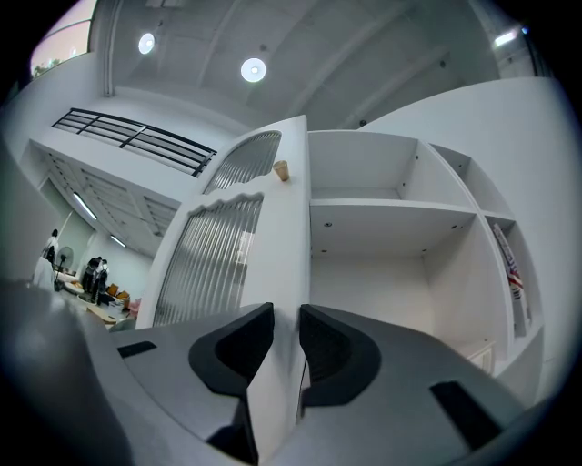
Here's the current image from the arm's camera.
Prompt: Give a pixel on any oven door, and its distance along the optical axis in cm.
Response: I can't see the oven door here.

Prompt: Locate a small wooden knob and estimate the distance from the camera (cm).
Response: (283, 170), 16.4 centimetres

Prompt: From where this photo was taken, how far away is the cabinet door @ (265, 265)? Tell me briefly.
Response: Around 13.7 centimetres.

